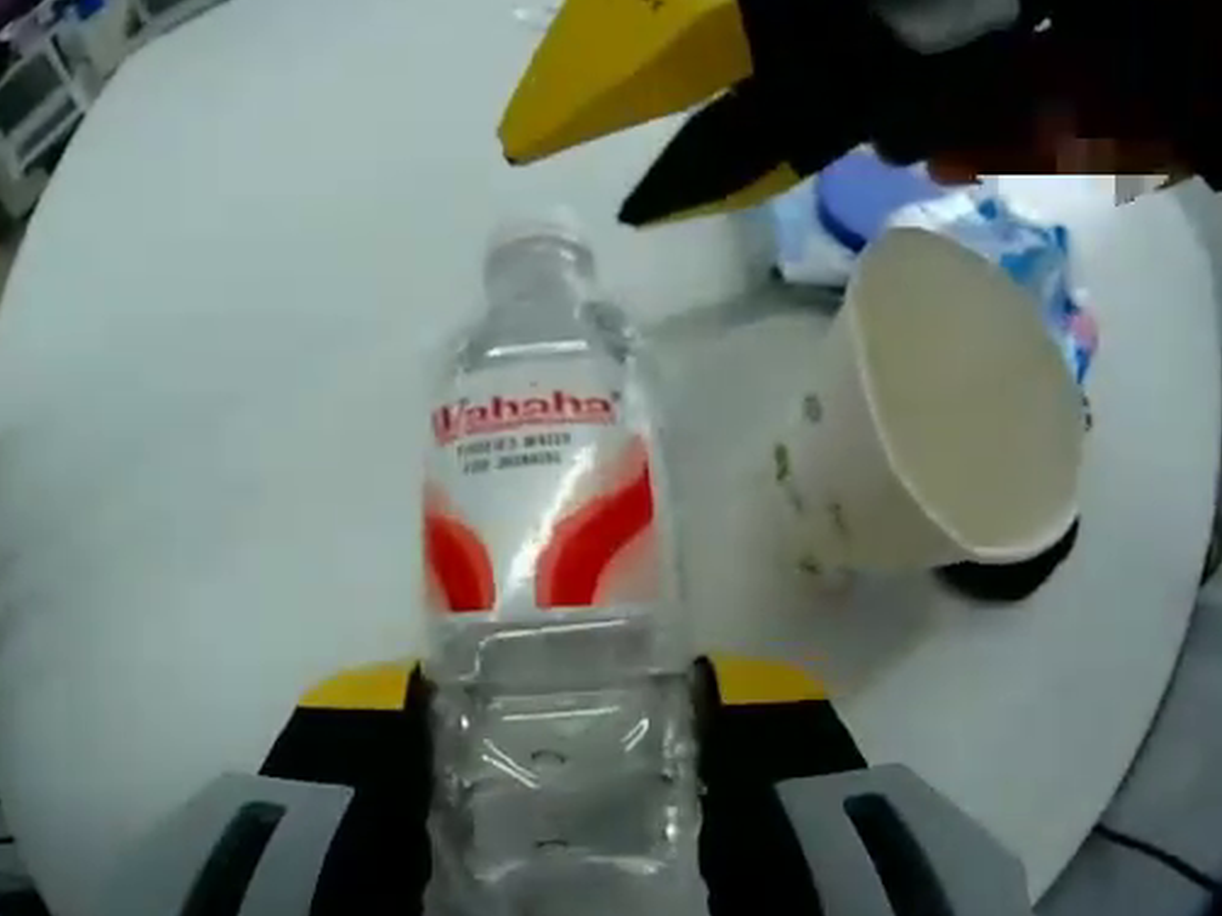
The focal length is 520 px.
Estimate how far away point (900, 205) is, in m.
0.18
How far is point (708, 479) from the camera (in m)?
0.15
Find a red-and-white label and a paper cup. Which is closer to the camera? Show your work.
Red-and-white label: at (538, 494), depth ≈ 9.1 cm
Paper cup: at (885, 445), depth ≈ 7.1 cm
Comparison: 7.1 < 9.1
Answer: paper cup
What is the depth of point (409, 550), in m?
0.14
